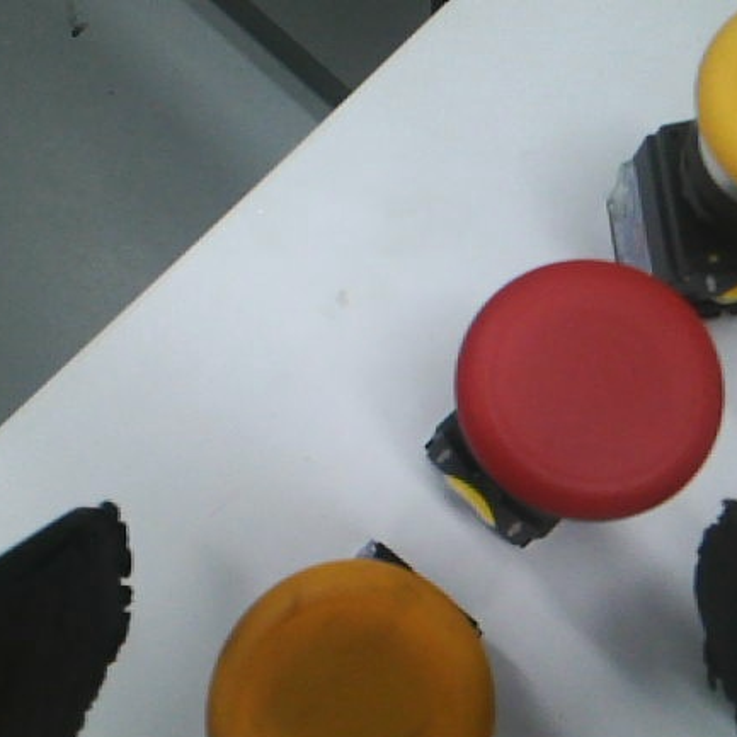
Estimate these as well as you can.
Which horizontal direction in the camera image points from the yellow button near <351, 693> toward the red button near <589, 382>: right or left?
=> right
If this photo were rotated 90 degrees counterclockwise, would the red button near <589, 382> end up nearer the top or bottom?
=> top
